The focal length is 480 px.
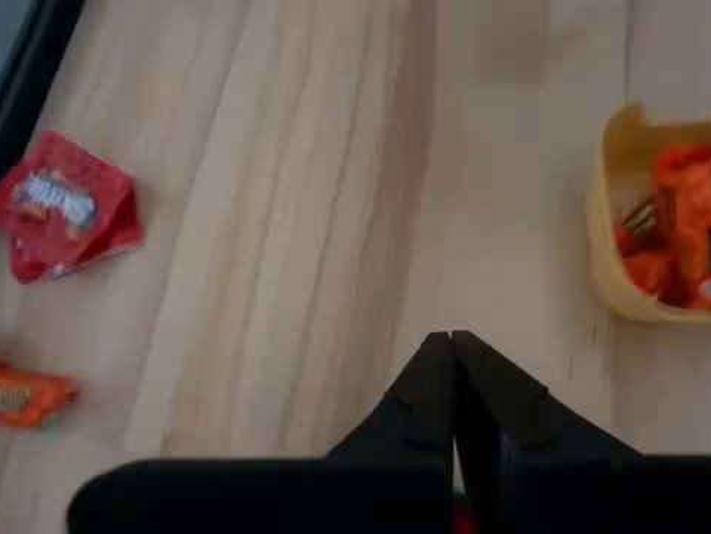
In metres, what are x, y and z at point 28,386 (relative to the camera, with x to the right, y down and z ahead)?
(-0.178, 0.066, 0.279)

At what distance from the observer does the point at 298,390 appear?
26.1 centimetres

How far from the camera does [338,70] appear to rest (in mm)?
316

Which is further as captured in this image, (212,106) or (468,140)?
(212,106)

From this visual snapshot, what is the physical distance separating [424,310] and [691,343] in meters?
0.14

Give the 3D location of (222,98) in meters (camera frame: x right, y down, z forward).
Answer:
(-0.087, -0.112, 0.328)

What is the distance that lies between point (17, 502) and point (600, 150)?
0.35m

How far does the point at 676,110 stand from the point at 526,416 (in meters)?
0.28

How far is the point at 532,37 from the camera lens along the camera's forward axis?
0.963 feet

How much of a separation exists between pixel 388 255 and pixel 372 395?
7.7cm

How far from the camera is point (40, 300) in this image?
311mm

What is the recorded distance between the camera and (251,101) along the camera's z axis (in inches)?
12.70

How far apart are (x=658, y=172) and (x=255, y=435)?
0.779 feet

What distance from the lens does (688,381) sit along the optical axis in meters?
0.22

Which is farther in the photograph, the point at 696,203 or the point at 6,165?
the point at 6,165

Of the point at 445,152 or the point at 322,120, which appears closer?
the point at 445,152

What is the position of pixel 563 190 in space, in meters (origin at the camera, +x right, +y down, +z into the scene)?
(0.118, -0.043, 0.261)

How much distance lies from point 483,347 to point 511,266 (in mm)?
174

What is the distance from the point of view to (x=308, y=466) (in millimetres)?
36

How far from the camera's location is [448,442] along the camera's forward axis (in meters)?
0.06

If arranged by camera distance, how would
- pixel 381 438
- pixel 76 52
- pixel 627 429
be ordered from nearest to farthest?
pixel 381 438, pixel 627 429, pixel 76 52

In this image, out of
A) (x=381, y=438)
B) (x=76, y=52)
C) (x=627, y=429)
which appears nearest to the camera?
(x=381, y=438)

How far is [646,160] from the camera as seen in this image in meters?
0.24
